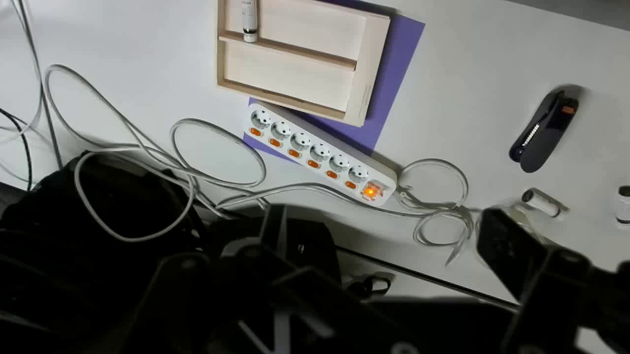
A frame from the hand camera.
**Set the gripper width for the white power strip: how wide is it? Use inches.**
3.2

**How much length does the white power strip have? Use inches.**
12.3

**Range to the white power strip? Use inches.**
27.6

